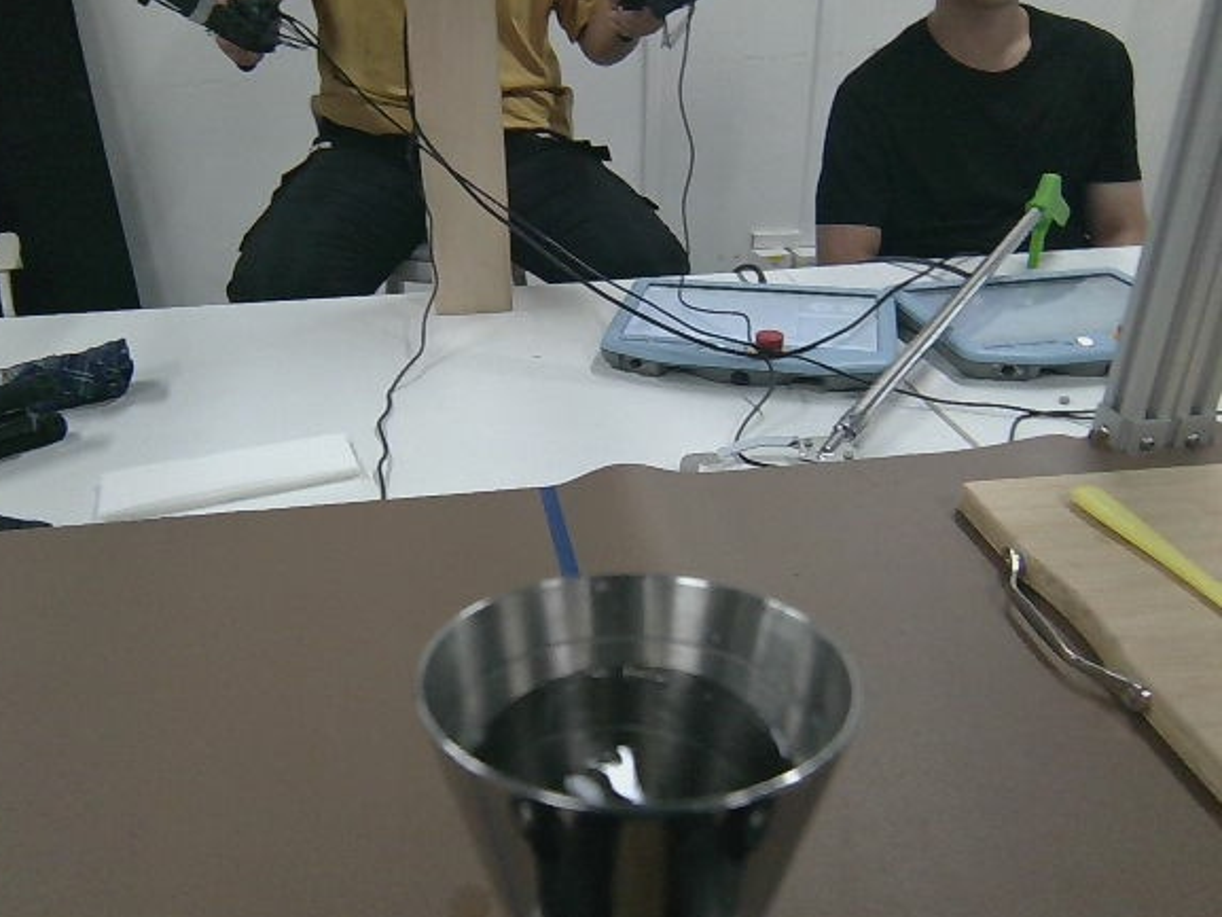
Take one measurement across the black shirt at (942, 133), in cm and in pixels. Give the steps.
Real size ~ 44.8 cm
Edge pixels: (828, 141), (1134, 121)
Apparent size = sqrt((1134 - 828)**2 + (141 - 121)**2) = 307 px
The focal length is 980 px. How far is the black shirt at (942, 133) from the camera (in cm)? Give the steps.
Distance = focal length * real size / apparent size = 980 * 44.8 / 307 = 143.0 cm
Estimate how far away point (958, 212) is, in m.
1.46
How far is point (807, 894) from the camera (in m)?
0.36
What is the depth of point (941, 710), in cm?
43.8
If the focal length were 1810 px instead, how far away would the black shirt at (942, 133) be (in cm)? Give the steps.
Distance = focal length * real size / apparent size = 1810 * 44.8 / 307 = 264.1 cm
